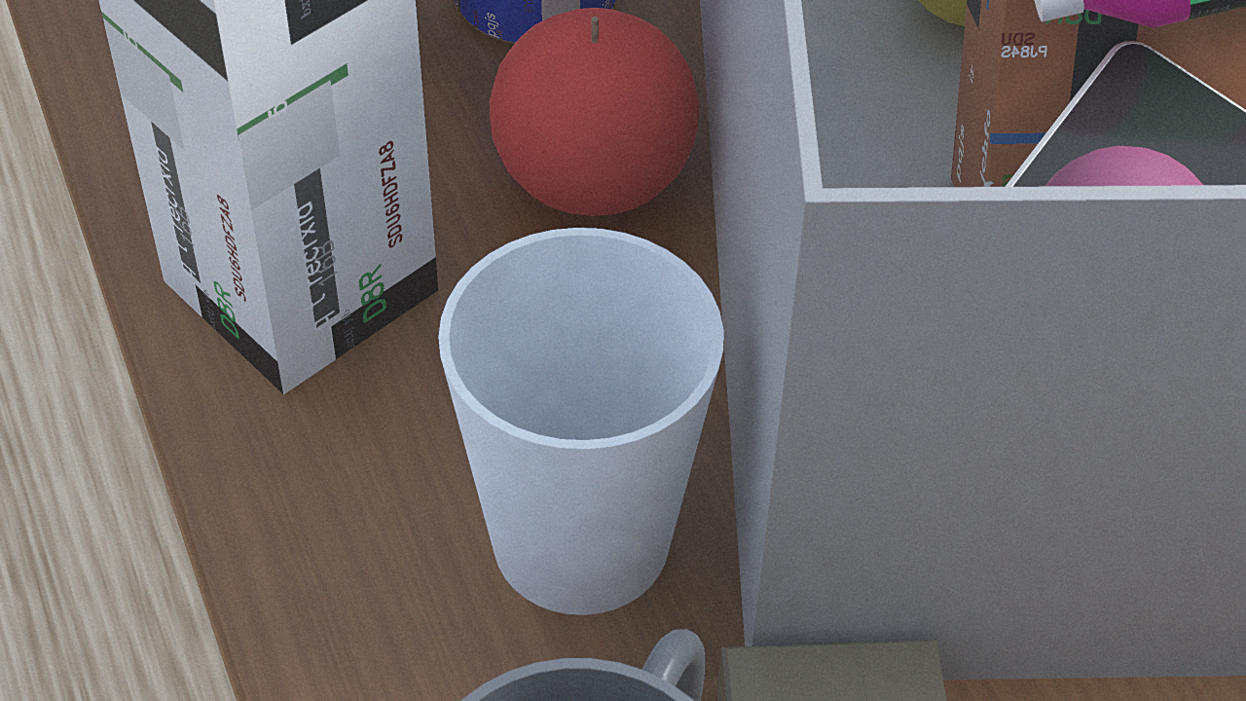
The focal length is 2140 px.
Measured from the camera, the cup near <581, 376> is 682 mm away.
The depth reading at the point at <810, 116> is 513 mm.
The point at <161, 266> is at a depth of 758 mm.
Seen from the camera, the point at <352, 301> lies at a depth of 730 mm.
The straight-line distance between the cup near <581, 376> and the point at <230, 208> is 123 mm.
